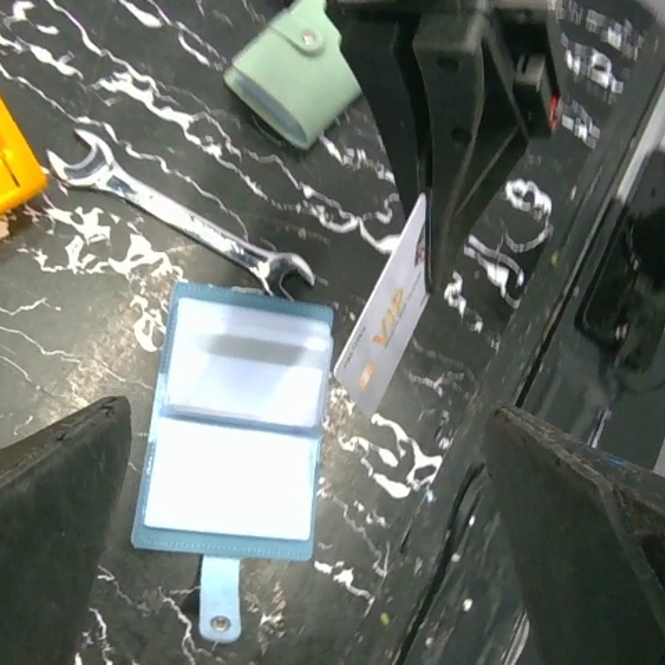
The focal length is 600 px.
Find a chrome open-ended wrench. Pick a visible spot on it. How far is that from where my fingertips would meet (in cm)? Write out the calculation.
Where the fingertips would meet: at (305, 409), depth ≈ 14.9 cm
Chrome open-ended wrench: at (94, 173), depth ≈ 37.4 cm
Forward = object depth - fingertip depth = 37.4 - 14.9 = 22.5 cm
Right of the fingertips ≈ -13.5 cm
Down from the fingertips ≈ -12.1 cm
Total distance = √(forward² + right² + down²) = √(22.5² + (-13.5)² + (-12.1)²) = 28.9 cm
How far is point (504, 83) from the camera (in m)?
0.22
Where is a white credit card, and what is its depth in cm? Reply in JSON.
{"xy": [376, 324], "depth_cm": 26.5}
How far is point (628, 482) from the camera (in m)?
0.09
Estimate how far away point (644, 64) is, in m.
0.55
